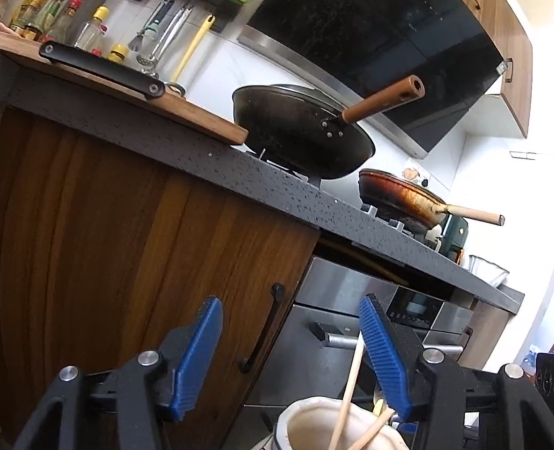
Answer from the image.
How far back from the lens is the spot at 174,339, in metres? 0.088
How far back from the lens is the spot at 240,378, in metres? 0.407
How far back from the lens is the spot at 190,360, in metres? 0.079
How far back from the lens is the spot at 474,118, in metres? 1.098
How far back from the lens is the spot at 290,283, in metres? 0.399
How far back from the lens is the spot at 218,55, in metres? 0.797
